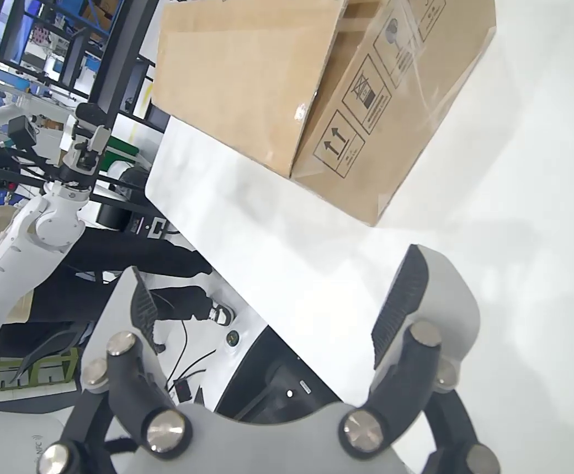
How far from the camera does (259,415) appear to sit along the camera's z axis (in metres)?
0.725

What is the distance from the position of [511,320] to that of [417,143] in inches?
7.12

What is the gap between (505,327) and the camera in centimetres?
22.3

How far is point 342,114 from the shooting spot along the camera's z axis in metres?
0.184

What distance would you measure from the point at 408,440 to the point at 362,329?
109 millimetres

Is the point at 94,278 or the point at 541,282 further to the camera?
the point at 94,278

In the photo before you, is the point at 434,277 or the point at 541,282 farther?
the point at 541,282

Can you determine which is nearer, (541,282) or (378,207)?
(541,282)

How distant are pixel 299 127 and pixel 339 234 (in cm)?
19.0

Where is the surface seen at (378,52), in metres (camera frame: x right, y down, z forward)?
(0.061, -0.123, 0.174)

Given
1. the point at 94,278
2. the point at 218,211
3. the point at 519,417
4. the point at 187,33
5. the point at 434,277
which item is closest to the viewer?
the point at 434,277

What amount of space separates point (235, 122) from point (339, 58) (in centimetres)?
9.8

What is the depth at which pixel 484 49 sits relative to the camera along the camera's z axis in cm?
25.8

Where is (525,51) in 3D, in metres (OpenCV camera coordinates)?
(0.230, -0.178, 0.236)

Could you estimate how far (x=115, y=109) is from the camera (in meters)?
0.718

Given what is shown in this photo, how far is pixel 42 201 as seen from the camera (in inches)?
18.50

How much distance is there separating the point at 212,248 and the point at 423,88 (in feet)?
1.352

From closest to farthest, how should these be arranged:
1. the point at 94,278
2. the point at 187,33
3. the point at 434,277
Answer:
the point at 434,277 < the point at 187,33 < the point at 94,278

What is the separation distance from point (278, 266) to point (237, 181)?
0.191 meters

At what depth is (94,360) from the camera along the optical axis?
78mm

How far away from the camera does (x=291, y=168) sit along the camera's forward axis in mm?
184

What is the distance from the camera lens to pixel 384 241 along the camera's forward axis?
0.302m

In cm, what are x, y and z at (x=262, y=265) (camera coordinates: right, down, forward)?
(-4.0, 4.9, 41.5)
